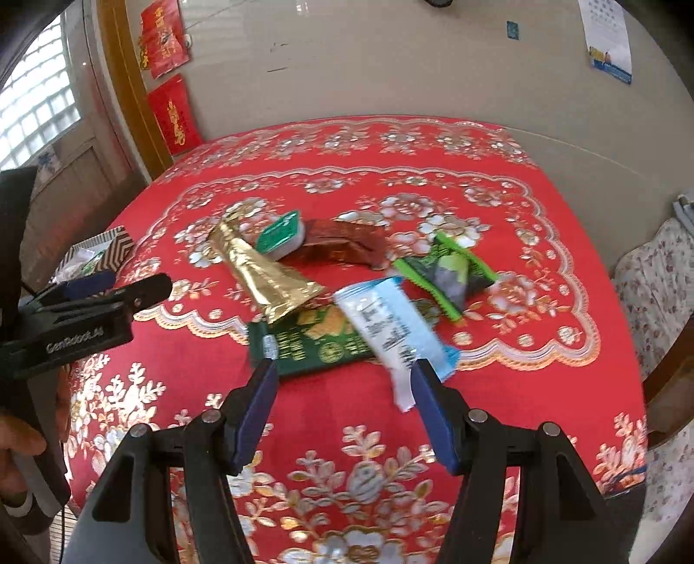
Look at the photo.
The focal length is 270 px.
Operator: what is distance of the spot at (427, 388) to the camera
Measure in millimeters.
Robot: 95 millimeters
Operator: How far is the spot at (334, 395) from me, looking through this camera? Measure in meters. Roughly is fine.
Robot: 0.16 meters
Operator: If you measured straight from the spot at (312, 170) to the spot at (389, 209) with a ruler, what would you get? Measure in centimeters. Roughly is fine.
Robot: 15 centimeters
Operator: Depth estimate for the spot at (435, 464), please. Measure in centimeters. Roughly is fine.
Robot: 12 centimeters
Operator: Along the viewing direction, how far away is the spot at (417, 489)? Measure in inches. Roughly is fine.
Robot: 4 inches
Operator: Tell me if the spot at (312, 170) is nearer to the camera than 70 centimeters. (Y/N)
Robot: Y
